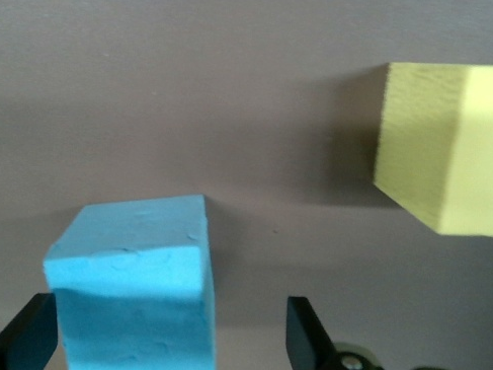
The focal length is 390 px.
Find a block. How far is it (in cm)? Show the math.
Location: (448, 157)
Edge pixels: (447, 233), (452, 64)
Span in the image = sqrt((452 - 447)^2 + (233 - 64)^2) = 169 px
Actual span ≈ 5.8 cm
Depth = focal length * actual span / span in the image = 390 * 5.8 / 169 = 13.4 cm
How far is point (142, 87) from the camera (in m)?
0.186
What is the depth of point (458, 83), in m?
0.129
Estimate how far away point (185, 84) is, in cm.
18.5
